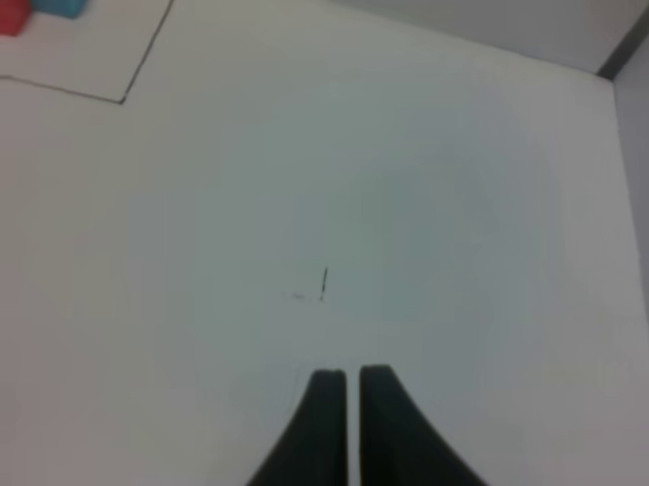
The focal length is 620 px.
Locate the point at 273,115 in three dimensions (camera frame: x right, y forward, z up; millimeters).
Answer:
(-50, 571, 119)

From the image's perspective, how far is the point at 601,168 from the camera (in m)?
0.625

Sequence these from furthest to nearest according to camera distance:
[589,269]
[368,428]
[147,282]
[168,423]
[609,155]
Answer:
1. [609,155]
2. [589,269]
3. [147,282]
4. [168,423]
5. [368,428]

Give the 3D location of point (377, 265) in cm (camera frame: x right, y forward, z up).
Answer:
(4.2, 50.8, -1.8)

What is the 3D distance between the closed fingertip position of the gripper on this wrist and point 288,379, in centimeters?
32.9

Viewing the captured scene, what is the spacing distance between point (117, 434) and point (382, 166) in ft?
1.039

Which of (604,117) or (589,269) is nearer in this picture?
(589,269)

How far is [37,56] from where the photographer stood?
0.549 meters

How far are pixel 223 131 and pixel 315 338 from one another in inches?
8.26

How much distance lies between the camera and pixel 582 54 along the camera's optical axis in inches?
26.98

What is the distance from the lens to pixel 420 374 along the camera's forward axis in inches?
18.28

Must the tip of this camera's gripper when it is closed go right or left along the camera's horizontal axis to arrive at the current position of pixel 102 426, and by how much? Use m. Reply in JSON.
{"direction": "left", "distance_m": 0.145}

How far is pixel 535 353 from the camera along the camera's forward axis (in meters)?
0.494

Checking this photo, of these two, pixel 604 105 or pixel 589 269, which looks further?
pixel 604 105

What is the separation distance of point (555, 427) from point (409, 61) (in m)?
0.389

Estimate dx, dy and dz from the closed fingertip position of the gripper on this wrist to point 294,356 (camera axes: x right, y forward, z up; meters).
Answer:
(-0.026, 0.330, -0.053)

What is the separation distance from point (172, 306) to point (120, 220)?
84mm

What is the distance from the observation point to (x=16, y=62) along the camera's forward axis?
0.540m

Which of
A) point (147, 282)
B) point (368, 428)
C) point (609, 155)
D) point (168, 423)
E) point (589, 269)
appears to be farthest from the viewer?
point (609, 155)

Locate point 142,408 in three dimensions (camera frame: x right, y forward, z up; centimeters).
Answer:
(-12.1, 40.9, -10.8)

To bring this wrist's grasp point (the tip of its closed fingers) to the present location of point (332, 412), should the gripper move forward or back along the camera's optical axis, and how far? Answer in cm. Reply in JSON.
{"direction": "back", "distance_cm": 2.3}

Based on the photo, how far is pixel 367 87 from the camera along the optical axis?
0.618m

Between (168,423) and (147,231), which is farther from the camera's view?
(147,231)

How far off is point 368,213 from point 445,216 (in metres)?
0.071

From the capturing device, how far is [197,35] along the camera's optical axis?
0.606 m

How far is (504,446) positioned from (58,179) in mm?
392

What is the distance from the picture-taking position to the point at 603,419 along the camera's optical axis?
47.5 centimetres
